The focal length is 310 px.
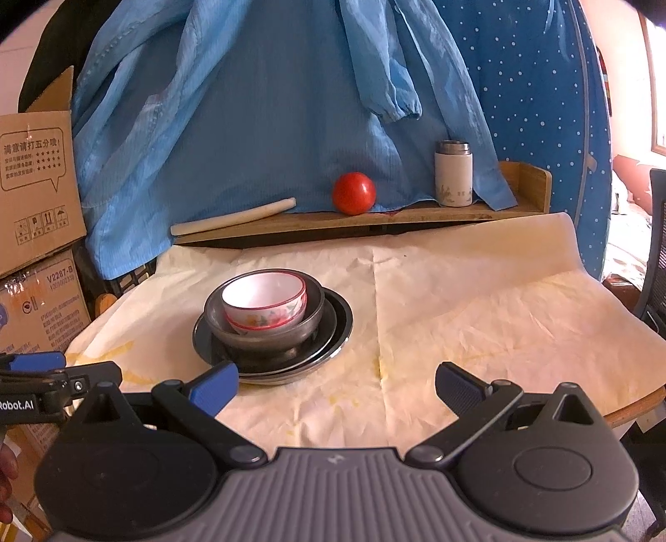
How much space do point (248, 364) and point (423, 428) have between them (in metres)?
0.167

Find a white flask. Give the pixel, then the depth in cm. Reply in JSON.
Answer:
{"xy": [454, 174], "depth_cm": 49.2}

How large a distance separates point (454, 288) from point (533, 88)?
0.498 m

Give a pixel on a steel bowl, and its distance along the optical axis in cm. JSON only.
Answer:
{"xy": [271, 334], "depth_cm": 27.0}

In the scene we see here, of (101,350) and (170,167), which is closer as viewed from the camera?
(101,350)

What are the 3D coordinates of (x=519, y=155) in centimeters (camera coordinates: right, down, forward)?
(39.8, -29.3, 53.5)

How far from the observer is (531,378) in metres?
0.248

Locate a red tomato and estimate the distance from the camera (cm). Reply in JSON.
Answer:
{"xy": [354, 193], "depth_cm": 50.1}

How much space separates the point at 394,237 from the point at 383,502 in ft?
1.688

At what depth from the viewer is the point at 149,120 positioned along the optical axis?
30.9 cm

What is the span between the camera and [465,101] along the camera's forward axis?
466mm

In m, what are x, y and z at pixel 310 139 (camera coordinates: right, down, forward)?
(-0.048, -0.280, 0.523)

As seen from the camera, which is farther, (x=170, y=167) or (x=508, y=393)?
(x=170, y=167)

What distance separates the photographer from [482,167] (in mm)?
506

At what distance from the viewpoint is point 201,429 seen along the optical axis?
6.3 cm

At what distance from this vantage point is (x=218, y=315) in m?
0.291

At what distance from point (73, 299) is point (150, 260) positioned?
0.172 meters

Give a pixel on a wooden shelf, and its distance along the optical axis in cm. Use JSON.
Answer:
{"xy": [408, 215], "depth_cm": 48.7}

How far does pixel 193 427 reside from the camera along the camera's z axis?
6.3 cm

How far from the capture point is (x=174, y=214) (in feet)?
1.645
